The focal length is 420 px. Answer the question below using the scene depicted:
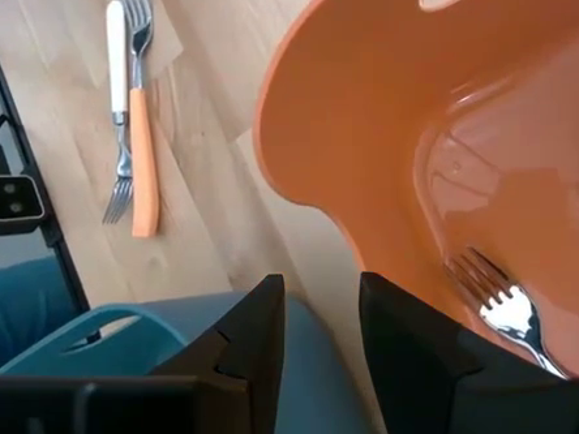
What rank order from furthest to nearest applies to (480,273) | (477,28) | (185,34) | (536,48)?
(185,34) > (480,273) > (536,48) > (477,28)

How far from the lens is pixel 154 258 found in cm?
31.7

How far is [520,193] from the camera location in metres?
0.197

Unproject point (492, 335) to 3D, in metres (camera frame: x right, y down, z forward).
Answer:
(0.098, 0.058, 0.205)

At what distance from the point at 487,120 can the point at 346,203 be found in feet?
0.295

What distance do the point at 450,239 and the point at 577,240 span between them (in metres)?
0.053

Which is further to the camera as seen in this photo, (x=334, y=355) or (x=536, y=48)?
(x=334, y=355)

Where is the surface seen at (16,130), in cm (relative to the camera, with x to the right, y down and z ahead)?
(-25.8, -8.1, 39.4)

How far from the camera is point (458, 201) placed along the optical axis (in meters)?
0.210

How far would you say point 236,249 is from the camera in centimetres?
28.1

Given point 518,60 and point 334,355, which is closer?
point 518,60

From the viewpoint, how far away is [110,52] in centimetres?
32.1

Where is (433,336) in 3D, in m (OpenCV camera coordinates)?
(0.024, 0.020, 0.072)

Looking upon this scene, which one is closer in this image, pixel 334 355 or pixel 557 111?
pixel 557 111

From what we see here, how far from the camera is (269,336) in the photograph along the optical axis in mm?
73

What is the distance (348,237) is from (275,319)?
86mm

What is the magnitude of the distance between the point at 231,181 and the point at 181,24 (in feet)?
0.388

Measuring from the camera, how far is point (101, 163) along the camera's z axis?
34.2 centimetres

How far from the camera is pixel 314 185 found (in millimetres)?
152

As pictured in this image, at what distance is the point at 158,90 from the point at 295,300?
18.2cm

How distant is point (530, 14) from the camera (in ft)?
0.517

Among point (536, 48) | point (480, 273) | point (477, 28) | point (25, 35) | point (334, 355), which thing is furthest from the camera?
point (25, 35)

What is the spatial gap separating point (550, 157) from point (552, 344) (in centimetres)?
8.6
